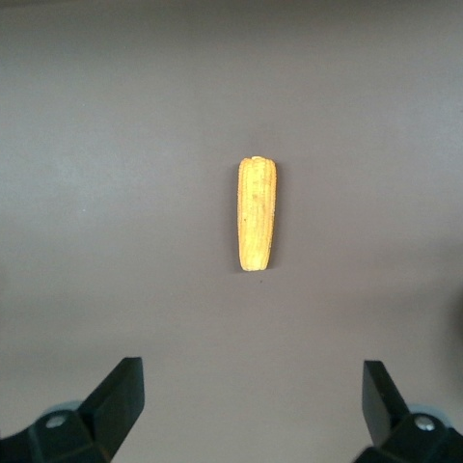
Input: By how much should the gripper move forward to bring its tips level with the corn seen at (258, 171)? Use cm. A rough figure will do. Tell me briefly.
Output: 34 cm along the approach axis.
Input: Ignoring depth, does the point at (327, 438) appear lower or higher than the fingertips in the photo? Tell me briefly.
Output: The point at (327, 438) is lower in the photo.
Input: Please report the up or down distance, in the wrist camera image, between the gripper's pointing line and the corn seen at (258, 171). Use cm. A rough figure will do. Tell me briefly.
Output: It's 10 cm up.
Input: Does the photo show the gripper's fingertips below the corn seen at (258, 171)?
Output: Yes.
